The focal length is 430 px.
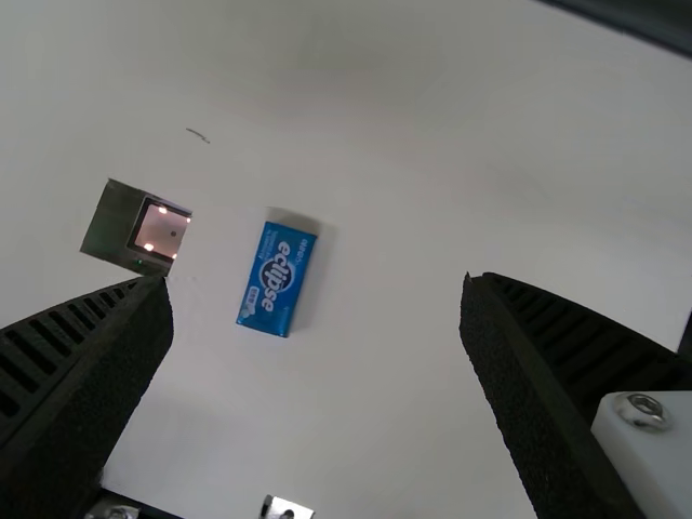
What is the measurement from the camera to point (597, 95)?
0.33 metres

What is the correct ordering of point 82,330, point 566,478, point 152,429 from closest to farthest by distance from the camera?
1. point 566,478
2. point 82,330
3. point 152,429

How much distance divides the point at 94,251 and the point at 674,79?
0.47 metres

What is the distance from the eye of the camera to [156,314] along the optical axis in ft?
0.35

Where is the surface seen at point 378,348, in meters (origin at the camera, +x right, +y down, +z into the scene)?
(0.024, 0.068, 0.325)

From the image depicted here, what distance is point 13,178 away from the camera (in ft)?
1.06

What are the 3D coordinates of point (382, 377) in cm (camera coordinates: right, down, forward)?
(2.7, 9.1, 32.5)

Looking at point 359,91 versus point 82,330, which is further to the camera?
point 359,91

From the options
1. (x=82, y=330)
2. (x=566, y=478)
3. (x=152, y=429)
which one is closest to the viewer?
(x=566, y=478)

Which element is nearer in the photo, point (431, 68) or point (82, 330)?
point (82, 330)

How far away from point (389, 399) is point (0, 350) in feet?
0.92

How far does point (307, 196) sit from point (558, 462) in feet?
0.92

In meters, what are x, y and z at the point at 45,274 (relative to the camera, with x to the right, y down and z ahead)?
(-0.232, 0.012, 0.324)

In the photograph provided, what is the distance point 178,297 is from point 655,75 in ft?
1.35

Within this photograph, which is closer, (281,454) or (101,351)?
(101,351)

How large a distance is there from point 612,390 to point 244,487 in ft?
1.05

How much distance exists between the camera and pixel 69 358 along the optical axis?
78 mm

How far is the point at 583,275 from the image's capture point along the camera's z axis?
0.33 meters

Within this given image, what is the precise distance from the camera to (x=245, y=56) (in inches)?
12.94

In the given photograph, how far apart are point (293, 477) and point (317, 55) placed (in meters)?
0.33

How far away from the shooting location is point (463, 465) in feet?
1.06

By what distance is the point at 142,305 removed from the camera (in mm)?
98

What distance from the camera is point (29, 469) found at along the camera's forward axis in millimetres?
60
